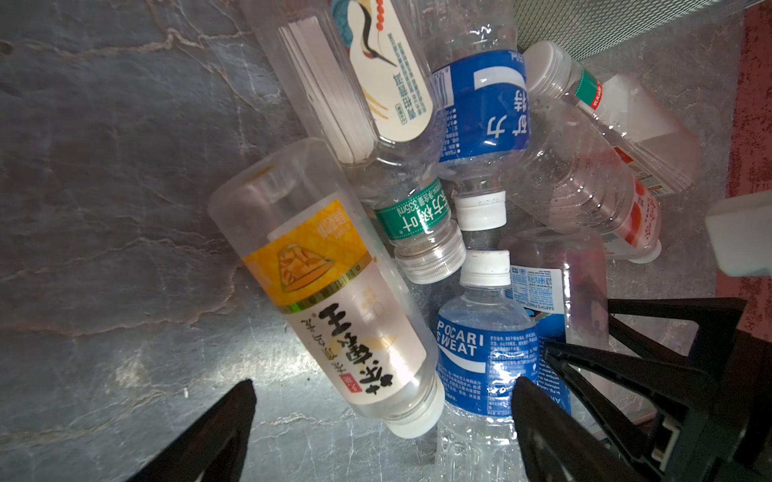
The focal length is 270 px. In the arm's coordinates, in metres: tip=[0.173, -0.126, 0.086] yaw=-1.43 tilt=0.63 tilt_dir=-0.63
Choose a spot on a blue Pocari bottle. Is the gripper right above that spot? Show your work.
Blue Pocari bottle: at (486, 332)
Going straight down, the gripper lands at: (353, 363)
Offset right in the image: about 0.082 m
Offset up in the image: about -0.001 m
Image right, in the arm's axes = (cos(yaw), sin(yaw)) = (cos(-1.43), sin(-1.43)) = (0.140, -0.990)
Image up, in the arm's axes = (-sin(yaw), cos(yaw)) = (0.990, 0.140)
Move = offset right * image right + offset up * image up = 0.082 * (0.140, -0.990) + (-0.001) * (0.990, 0.140) = (0.010, -0.081) m
Target = tip + move = (0.173, -0.126) + (0.010, -0.081) = (0.183, -0.207) m
Length of the move = sqrt(0.010^2 + (-0.081)^2) = 0.082 m
Lined up (within 0.02 m)? 0.082 >= 0.02, so no
